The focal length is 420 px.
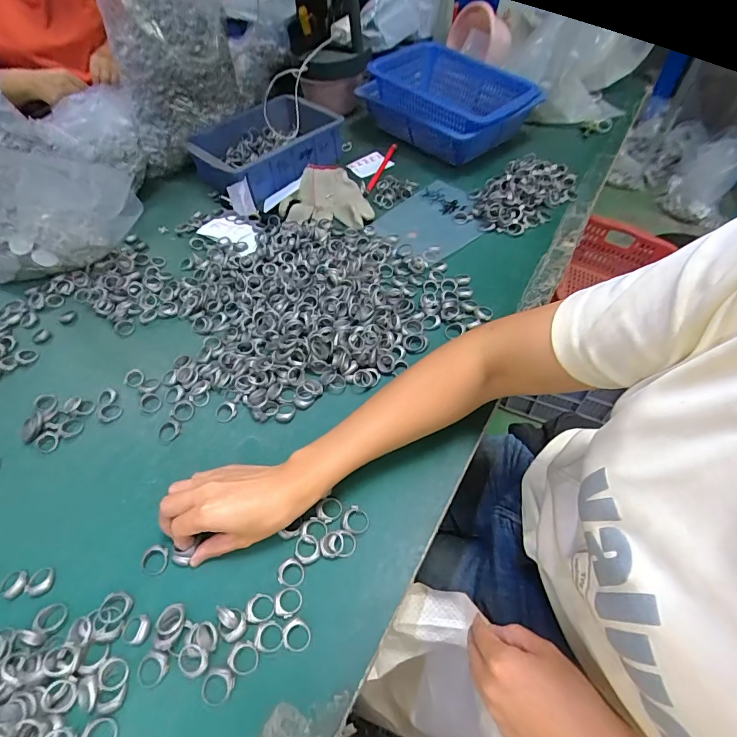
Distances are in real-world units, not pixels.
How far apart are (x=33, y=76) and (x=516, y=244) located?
1158 mm

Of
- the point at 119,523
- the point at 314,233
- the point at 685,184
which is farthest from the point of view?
the point at 685,184

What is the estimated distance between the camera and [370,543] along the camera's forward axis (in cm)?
37.5

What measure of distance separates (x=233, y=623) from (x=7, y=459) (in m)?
0.323

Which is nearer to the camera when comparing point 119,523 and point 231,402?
point 119,523

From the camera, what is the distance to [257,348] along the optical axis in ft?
1.703

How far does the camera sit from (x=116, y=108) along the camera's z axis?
778 millimetres

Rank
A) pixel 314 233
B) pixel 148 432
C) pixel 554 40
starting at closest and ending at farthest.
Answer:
pixel 148 432
pixel 314 233
pixel 554 40

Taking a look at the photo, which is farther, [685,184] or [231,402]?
[685,184]

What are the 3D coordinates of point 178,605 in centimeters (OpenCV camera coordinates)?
(-15.7, 19.6, 34.9)

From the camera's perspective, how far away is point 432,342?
0.510 metres

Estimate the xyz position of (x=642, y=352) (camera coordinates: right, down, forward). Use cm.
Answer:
(17.7, -1.0, 27.4)

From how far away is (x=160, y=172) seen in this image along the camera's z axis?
0.807m

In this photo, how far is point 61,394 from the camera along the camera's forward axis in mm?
505

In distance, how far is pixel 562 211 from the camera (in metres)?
0.669

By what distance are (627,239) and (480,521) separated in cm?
113.0

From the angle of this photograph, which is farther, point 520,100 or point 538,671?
point 520,100

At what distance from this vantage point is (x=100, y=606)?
35.7cm

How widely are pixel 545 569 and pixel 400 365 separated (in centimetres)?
24.8

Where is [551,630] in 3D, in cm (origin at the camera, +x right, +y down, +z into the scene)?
(17.2, 24.6, 39.7)

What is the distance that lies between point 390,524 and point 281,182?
24.73 inches

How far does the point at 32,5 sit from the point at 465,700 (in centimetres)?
165.5

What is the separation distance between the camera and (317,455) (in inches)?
14.79
